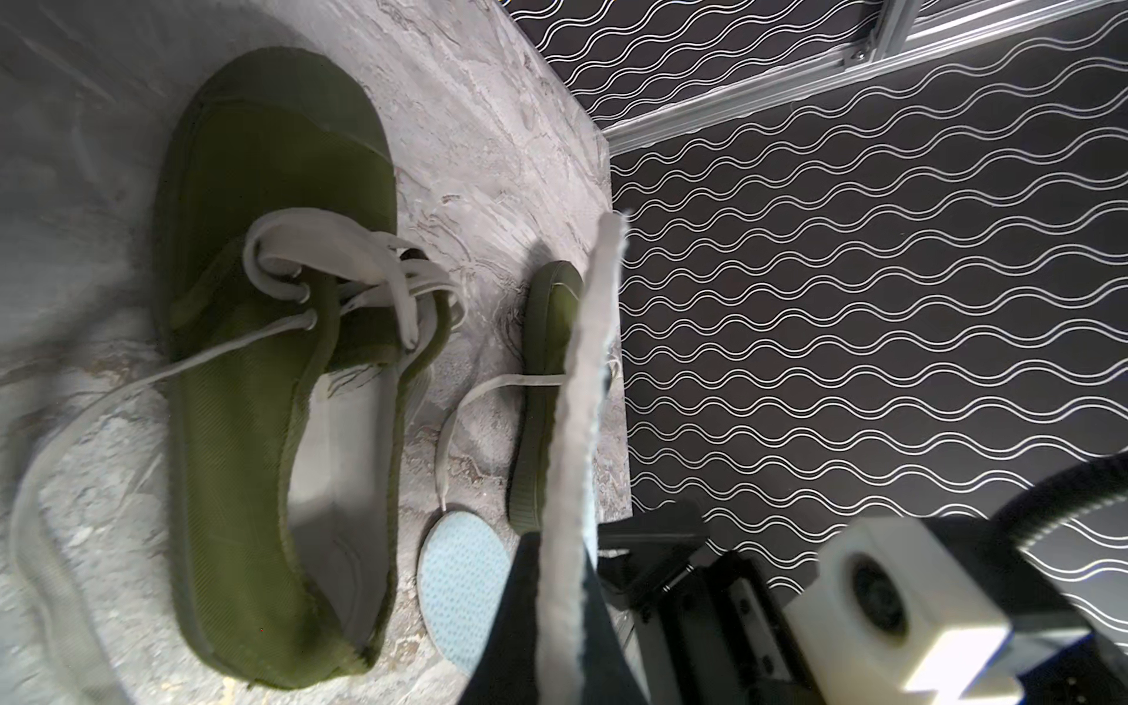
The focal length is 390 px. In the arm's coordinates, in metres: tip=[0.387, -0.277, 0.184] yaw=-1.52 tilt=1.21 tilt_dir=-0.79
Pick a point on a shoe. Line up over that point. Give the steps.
Shoe: at (307, 321)
Going straight down, the gripper lands at: (255, 508)
Error right in the image ~ -0.003 m
Error up in the image ~ 0.066 m
Image right, in the arm's axes = (cos(yaw), sin(yaw)) = (cos(-1.52), sin(-1.52)) = (0.051, -0.999)
Image up, in the arm's axes = (-sin(yaw), cos(yaw)) = (0.999, 0.051)
Move = error right * image right + error up * image up = -0.003 * (0.051, -0.999) + 0.066 * (0.999, 0.051) = (0.066, 0.006) m
Target = tip + move = (0.387, -0.277) + (0.066, 0.006) = (0.453, -0.271) m
Distance to move = sqrt(0.066**2 + 0.006**2) = 0.066 m
Lined up to begin with (within 0.02 m)? 0.066 >= 0.02, so no
